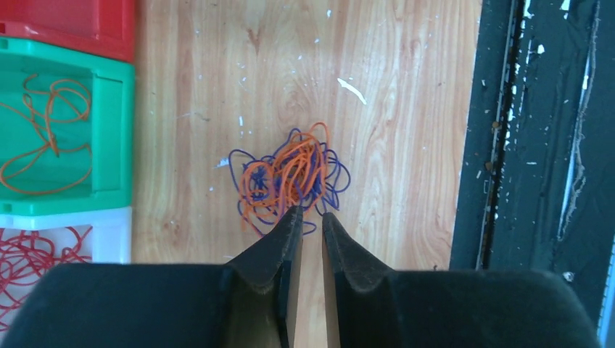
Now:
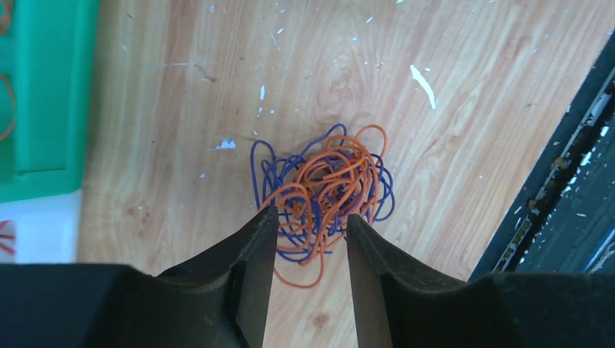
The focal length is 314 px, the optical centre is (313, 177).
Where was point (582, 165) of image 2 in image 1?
[509, 121]
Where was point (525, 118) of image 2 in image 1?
[441, 94]
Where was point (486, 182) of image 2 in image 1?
[431, 151]
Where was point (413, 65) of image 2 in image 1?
[339, 78]
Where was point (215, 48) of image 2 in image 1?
[205, 100]
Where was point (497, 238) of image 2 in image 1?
[465, 200]
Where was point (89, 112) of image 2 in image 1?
[134, 158]
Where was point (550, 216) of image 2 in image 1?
[502, 169]
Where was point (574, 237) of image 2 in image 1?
[536, 185]
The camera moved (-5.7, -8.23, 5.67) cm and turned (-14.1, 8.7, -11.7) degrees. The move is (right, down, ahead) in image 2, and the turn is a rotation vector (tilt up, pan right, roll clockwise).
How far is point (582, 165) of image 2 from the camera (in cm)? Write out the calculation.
Match in image 1: (509, 121)
Lens distortion: small
Without the rotation = (509, 121) rotated by (14.1, -8.7, 11.7) degrees = (472, 81)
Shift in x = 472 − 582 = -110 px
Pixels from centre = 472 − 313 = 159 px
Depth = (focal length × move right − pixels from centre × move ahead) ÷ shift = (314 × (-5.7) − 159 × 5.67) ÷ (-110) = (-1789.8 − 901.53) ÷ (-110) = -2691.33 ÷ (-110) = 24.5 cm
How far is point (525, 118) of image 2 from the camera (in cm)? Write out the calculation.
Match in image 1: (441, 94)
Lens distortion: small
Without the rotation = (441, 94) rotated by (14.1, -8.7, 11.7) degrees = (419, 37)
Shift in x = 419 − 525 = -106 px
Pixels from centre = 419 − 313 = 106 px
Depth = (focal length × move right − pixels from centre × move ahead) ÷ shift = (314 × (-5.7) − 106 × 5.67) ÷ (-106) = (-1789.8 − 601.02) ÷ (-106) = -2390.82 ÷ (-106) = 22.6 cm
